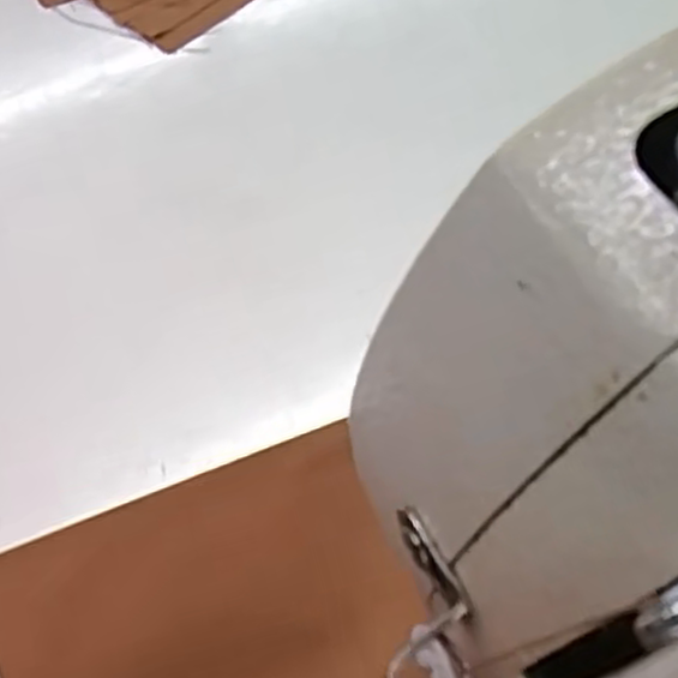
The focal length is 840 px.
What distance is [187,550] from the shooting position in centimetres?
24.6

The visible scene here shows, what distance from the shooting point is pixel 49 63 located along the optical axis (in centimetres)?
41.0

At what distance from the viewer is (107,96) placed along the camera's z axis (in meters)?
0.418

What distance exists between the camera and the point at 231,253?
477 mm

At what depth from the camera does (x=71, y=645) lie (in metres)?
0.218

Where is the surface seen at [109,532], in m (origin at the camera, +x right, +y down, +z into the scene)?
(-0.065, 0.054, 0.235)

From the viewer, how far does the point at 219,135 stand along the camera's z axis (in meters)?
0.441

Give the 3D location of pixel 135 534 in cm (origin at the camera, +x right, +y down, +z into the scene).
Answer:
(-5.8, 5.5, 23.8)

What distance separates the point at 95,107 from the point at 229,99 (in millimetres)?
71

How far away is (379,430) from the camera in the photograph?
0.135 meters

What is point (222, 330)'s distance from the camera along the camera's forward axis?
0.494 metres

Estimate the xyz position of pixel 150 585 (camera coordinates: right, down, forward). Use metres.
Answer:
(-0.053, 0.068, 0.236)

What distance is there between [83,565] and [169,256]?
272mm

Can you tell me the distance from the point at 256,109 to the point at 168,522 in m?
0.260

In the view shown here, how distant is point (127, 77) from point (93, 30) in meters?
0.030

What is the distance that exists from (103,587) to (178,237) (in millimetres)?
273

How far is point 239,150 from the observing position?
44.8 cm
